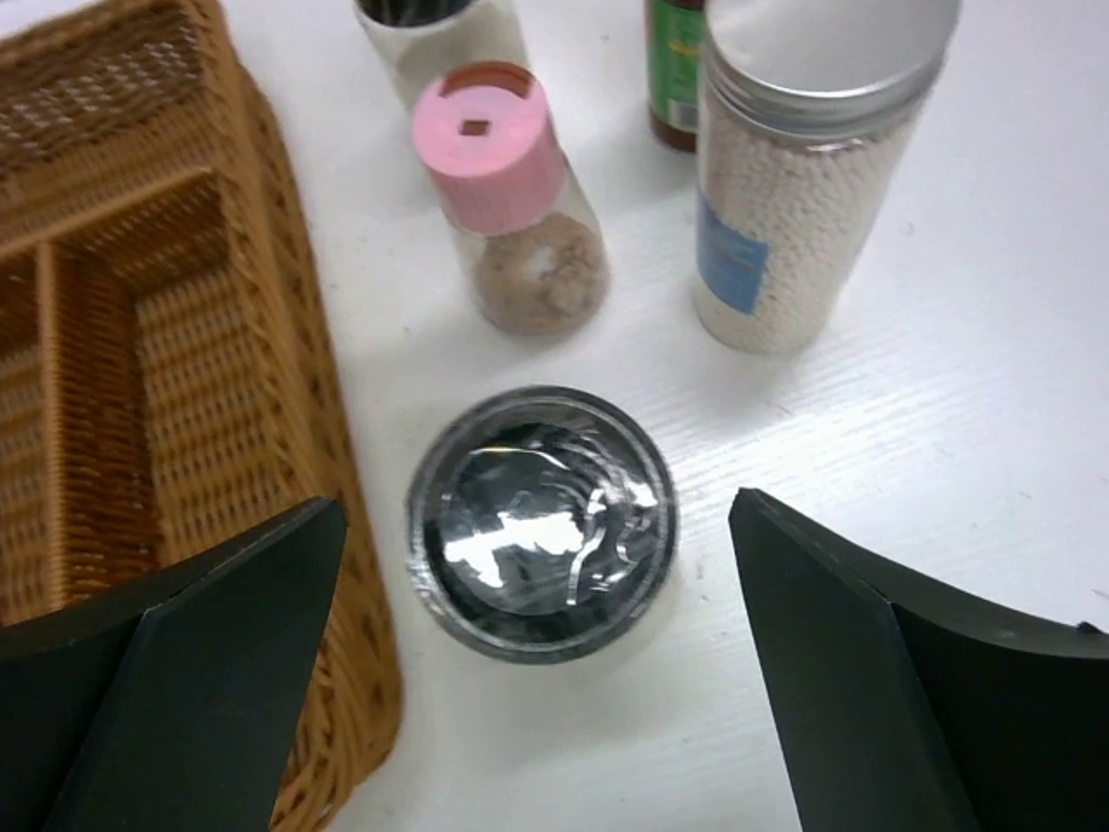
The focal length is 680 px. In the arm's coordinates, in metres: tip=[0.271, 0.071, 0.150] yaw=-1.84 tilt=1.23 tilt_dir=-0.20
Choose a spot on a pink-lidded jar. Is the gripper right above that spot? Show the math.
Pink-lidded jar: pixel (522, 217)
Spot straight below the gripper: (613, 581)
Error right in the picture ≈ -0.016 m
Error up in the picture ≈ 0.112 m
Picture right, in the arm's axes = (cos(yaw), sin(yaw)) = (cos(-1.84), sin(-1.84)) = (-0.266, -0.964)
Picture up, in the arm's axes = (-sin(yaw), cos(yaw)) = (0.964, -0.266)
Move = error right · picture right + error up · picture up = -0.016 · (-0.266, -0.964) + 0.112 · (0.964, -0.266) = (0.112, -0.014) m
Target = tip + move = (0.271, 0.071) + (0.112, -0.014) = (0.383, 0.057) m
Length of the move = √(0.112² + (-0.014)²) = 0.113 m
Lined up (within 0.02 m)? 0.113 ≥ 0.02, so no
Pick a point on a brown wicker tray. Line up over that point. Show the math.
Brown wicker tray: pixel (170, 399)
Spot straight below the gripper: (613, 581)
Error right in the picture ≈ -0.208 m
Error up in the picture ≈ 0.090 m
Picture right, in the arm's axes = (cos(yaw), sin(yaw)) = (cos(-1.84), sin(-1.84)) = (-0.266, -0.964)
Picture up, in the arm's axes = (-sin(yaw), cos(yaw)) = (0.964, -0.266)
Move = error right · picture right + error up · picture up = -0.208 · (-0.266, -0.964) + 0.090 · (0.964, -0.266) = (0.142, 0.177) m
Target = tip + move = (0.271, 0.071) + (0.142, 0.177) = (0.413, 0.248) m
Length of the move = √(0.142² + 0.177²) = 0.227 m
Lined up already (within 0.02 m)? 0.227 ≥ 0.02, so no
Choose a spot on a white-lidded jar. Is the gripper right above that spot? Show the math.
White-lidded jar: pixel (815, 85)
Spot straight below the gripper: (613, 581)
Error right in the picture ≈ 0.068 m
Error up in the picture ≈ 0.089 m
Picture right, in the arm's axes = (cos(yaw), sin(yaw)) = (cos(-1.84), sin(-1.84)) = (-0.266, -0.964)
Picture up, in the arm's axes = (-sin(yaw), cos(yaw)) = (0.964, -0.266)
Move = error right · picture right + error up · picture up = 0.068 · (-0.266, -0.964) + 0.089 · (0.964, -0.266) = (0.068, -0.089) m
Target = tip + move = (0.271, 0.071) + (0.068, -0.089) = (0.339, -0.018) m
Length of the move = √(0.068² + (-0.089)²) = 0.112 m
Lined up (within 0.02 m)? 0.112 ≥ 0.02, so no
